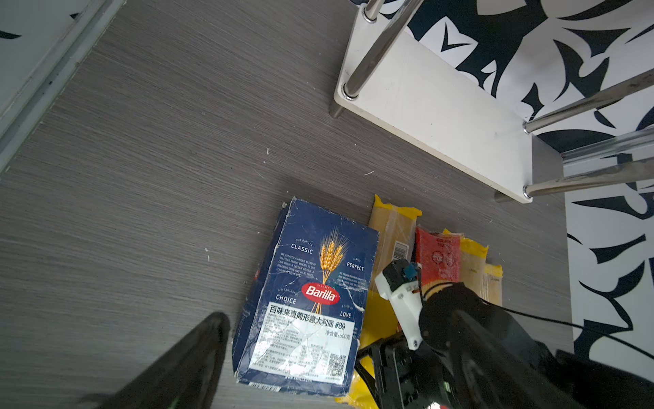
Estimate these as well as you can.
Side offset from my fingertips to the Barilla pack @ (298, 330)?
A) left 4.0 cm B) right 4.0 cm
A)
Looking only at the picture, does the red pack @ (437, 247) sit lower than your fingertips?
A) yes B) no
B)
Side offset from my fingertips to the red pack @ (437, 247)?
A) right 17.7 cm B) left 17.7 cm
A)
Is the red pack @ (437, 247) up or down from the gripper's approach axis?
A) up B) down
B)
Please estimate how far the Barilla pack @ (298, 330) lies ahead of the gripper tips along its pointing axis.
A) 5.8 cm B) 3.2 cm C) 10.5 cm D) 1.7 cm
C)
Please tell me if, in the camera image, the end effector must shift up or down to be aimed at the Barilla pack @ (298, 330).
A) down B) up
A)
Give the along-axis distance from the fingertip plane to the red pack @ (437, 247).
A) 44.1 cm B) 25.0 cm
B)
